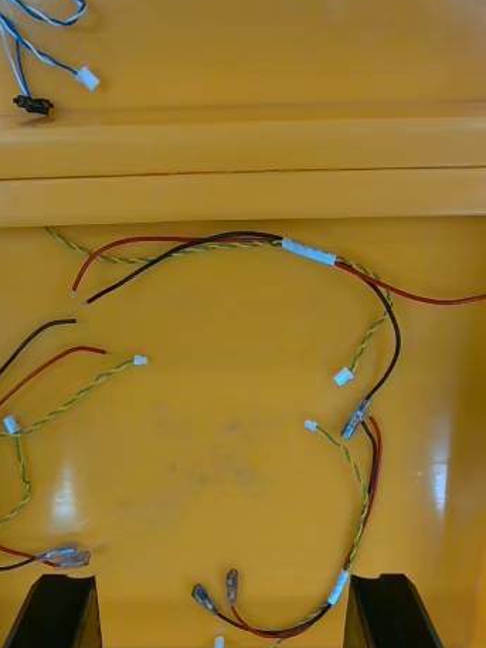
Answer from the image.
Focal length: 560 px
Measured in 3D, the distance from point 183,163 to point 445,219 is 0.129 m.
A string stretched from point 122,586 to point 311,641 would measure 0.117 m.
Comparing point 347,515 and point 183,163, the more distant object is point 347,515.
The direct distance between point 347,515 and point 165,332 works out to 0.141 m.
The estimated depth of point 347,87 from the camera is 0.226 m.
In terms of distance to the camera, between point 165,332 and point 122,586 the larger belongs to point 122,586.
